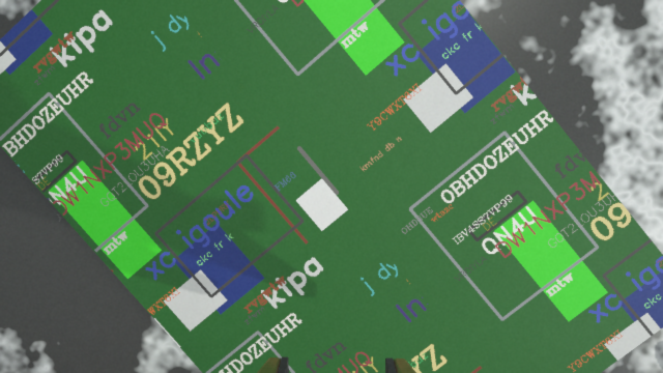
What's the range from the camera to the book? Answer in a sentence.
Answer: Its depth is about 17.5 cm.
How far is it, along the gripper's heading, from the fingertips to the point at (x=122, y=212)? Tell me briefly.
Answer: 3.4 cm.
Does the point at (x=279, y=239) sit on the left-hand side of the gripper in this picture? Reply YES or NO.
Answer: YES
